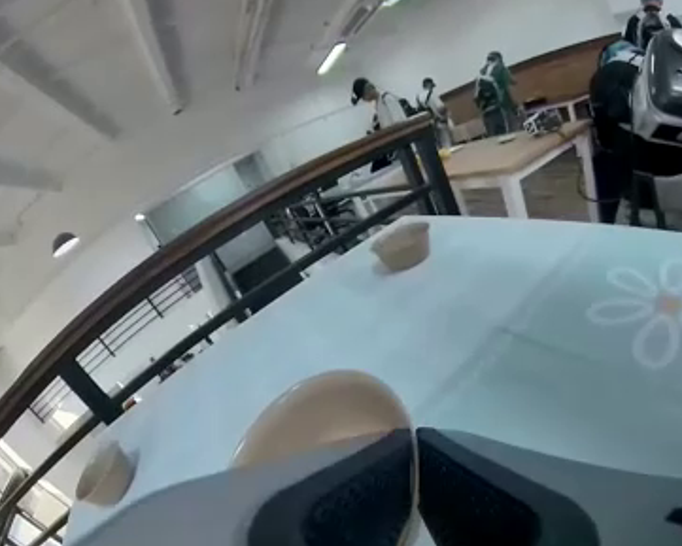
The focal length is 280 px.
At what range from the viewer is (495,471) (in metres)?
0.057

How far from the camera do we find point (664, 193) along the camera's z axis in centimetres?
51.8

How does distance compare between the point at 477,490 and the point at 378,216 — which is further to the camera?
the point at 378,216

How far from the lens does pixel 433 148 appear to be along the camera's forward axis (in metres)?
0.912

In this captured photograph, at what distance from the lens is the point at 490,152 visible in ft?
3.888

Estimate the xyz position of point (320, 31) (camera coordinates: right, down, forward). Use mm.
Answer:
(-607, -4522, 4632)

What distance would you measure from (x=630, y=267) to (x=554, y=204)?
2396 mm

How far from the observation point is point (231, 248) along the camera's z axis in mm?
6639

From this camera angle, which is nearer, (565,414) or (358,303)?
(565,414)

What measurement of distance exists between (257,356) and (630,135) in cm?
134.7

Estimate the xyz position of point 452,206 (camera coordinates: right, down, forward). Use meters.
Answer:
(0.398, -0.249, 0.979)

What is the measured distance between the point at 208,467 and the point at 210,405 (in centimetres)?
13.1

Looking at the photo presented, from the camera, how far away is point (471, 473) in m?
0.060

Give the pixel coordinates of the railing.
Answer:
[280,216]

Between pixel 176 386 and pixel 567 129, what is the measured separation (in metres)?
1.665

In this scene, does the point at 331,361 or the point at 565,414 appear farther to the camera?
the point at 331,361

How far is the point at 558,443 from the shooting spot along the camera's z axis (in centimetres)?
14.0

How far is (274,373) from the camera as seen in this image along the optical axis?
1.355 ft
